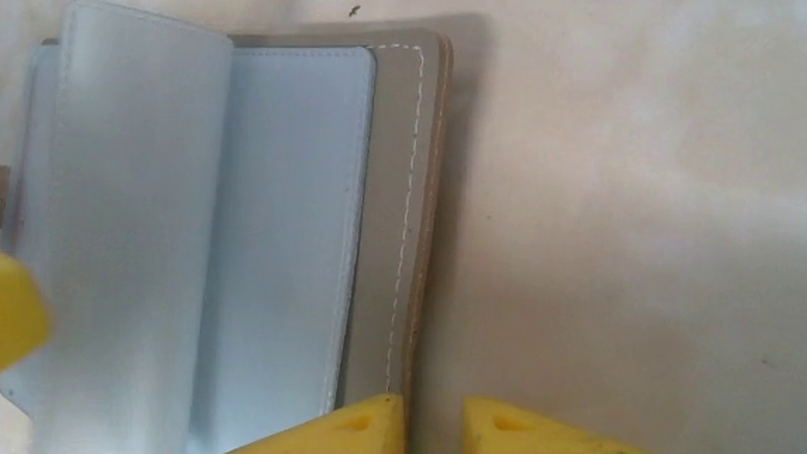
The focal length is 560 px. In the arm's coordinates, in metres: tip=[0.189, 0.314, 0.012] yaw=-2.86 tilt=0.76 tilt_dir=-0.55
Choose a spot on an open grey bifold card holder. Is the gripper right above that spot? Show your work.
Open grey bifold card holder: at (296, 192)
Going straight down, the gripper lands at: (445, 416)
Error right in the image: about -0.022 m
Error up in the image: about 0.040 m
Image right, in the arm's axes = (cos(yaw), sin(yaw)) = (cos(-2.86), sin(-2.86)) = (-0.961, -0.278)
Image up, in the arm's axes = (-sin(yaw), cos(yaw)) = (0.278, -0.961)
Move = error right * image right + error up * image up = -0.022 * (-0.961, -0.278) + 0.040 * (0.278, -0.961) = (0.032, -0.032) m
Goal = tip + move = (0.189, 0.314) + (0.032, -0.032) = (0.221, 0.282) m
Length of the move = sqrt(0.032^2 + (-0.032)^2) = 0.045 m
Lined up (within 0.02 m)? 0.045 >= 0.02, so no
